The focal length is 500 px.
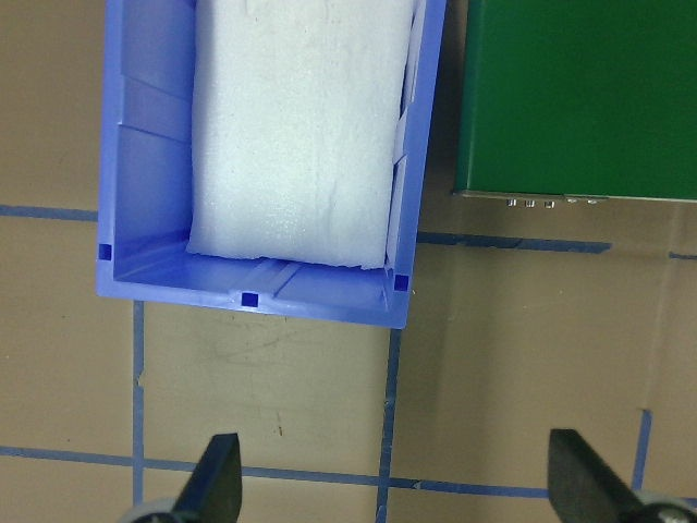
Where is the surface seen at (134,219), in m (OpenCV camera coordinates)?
(-0.147, -0.030, 0.343)

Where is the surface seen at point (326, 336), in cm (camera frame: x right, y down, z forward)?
(-2.3, 6.7, 46.7)

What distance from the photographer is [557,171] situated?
1.210 feet

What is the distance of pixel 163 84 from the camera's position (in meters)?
0.362

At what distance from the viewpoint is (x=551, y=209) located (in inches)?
17.51

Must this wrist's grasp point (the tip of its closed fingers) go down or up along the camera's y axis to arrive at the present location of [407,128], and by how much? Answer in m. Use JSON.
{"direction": "up", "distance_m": 0.139}

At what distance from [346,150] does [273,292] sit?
14.4cm

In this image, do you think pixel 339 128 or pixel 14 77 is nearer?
pixel 339 128

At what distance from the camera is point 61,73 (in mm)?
440

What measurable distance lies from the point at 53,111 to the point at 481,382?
45.6 cm

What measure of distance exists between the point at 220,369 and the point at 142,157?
0.218 m

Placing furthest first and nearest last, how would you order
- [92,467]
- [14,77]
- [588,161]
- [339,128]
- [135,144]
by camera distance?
[92,467], [14,77], [339,128], [588,161], [135,144]

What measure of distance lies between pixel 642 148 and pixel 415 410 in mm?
289

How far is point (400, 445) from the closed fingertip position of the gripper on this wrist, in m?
0.342

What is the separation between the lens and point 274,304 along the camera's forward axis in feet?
1.051

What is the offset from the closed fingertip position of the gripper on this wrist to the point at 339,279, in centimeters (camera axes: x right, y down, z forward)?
(-2.2, -4.5, 23.8)

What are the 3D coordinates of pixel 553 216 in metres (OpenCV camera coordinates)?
(0.178, -0.042, 0.445)

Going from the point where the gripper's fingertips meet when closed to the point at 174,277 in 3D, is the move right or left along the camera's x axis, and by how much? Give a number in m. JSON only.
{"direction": "left", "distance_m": 0.136}

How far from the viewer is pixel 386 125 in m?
0.404

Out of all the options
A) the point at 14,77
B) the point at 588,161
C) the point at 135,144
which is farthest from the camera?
the point at 14,77

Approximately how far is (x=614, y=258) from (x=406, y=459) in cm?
26.5

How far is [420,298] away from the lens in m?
0.459

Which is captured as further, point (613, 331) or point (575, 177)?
point (613, 331)

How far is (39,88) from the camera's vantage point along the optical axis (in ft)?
1.452

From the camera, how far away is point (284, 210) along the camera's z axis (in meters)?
0.417

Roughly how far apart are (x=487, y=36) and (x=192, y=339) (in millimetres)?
356

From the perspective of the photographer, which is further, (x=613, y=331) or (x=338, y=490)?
(x=338, y=490)
